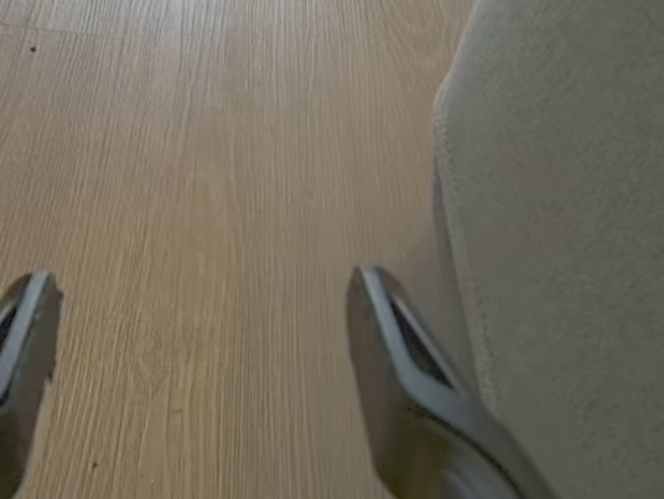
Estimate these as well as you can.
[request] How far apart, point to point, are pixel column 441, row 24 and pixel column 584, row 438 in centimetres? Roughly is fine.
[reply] about 46 cm
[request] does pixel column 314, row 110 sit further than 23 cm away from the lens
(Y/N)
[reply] Y
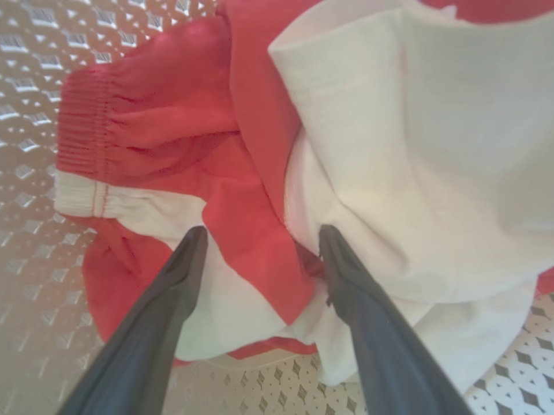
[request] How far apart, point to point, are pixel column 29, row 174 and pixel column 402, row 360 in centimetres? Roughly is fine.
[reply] about 16 cm
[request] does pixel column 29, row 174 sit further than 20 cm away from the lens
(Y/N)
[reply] N
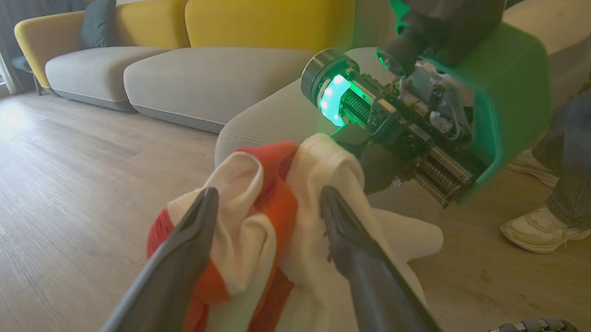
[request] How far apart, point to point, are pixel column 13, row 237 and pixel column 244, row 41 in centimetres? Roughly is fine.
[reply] about 148 cm
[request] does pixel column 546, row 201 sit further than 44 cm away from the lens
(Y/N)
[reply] Y
